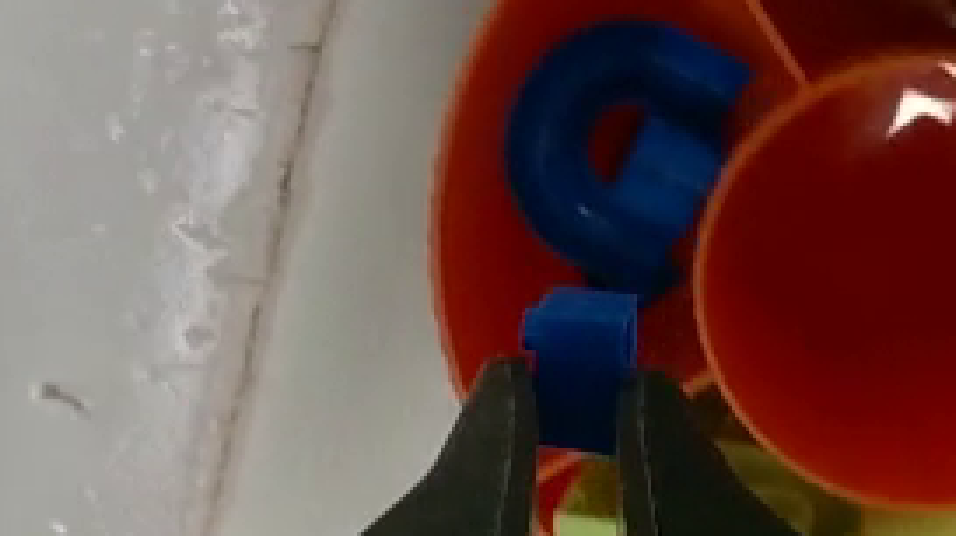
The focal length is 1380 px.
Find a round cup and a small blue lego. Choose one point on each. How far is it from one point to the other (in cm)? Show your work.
Round cup: pixel (929, 271), depth ≈ 20.6 cm
Small blue lego: pixel (583, 338), depth ≈ 14.7 cm
Gap across the image ≈ 5.1 cm
Depth gap = 20.6 - 14.7 = 5.9 cm
Straight-line distance = √(gap across the image² + depth gap²) = √(5.1² + 5.9²) = 7.8 cm
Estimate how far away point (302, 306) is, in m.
0.315
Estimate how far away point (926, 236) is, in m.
0.206
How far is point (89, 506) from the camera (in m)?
0.328
